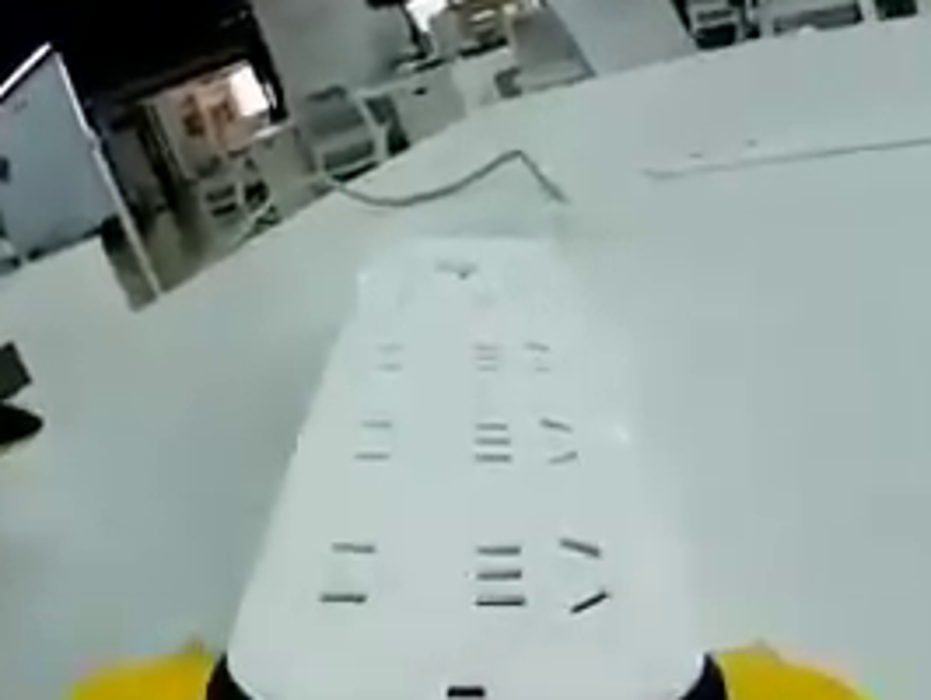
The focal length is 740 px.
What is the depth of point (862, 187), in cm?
31.4
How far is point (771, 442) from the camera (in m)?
0.181
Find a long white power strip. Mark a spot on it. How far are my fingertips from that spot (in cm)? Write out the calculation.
Where the fingertips would meet: at (524, 631), depth ~ 12.8 cm
Long white power strip: at (460, 635), depth ~ 9.9 cm
Ahead = object depth - fingertip depth = 9.9 - 12.8 = -2.9 cm
Right of the fingertips ~ -1.2 cm
Down from the fingertips ~ -1.2 cm
Distance = sqrt(ahead**2 + right**2 + down**2) = sqrt((-2.9)**2 + (-1.2)**2 + (-1.2)**2) = 3.4 cm
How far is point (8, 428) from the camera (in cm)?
24.9
